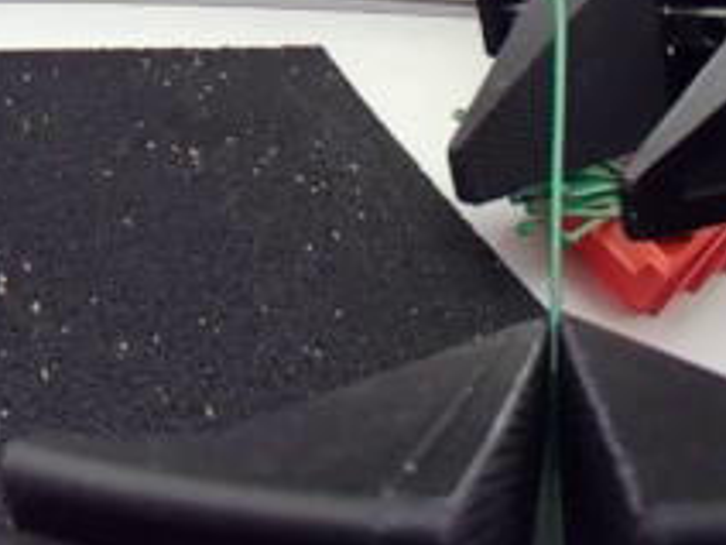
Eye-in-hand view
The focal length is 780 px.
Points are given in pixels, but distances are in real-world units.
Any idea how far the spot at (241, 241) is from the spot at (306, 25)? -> About 31.8 cm, straight-line.
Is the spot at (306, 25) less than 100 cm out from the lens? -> Yes
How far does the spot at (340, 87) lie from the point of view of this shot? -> Roughly 61.0 cm.
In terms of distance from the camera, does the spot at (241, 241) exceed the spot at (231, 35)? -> No
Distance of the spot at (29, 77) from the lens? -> I'd say 46.3 cm.
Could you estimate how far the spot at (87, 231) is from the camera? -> About 40.5 cm from the camera.
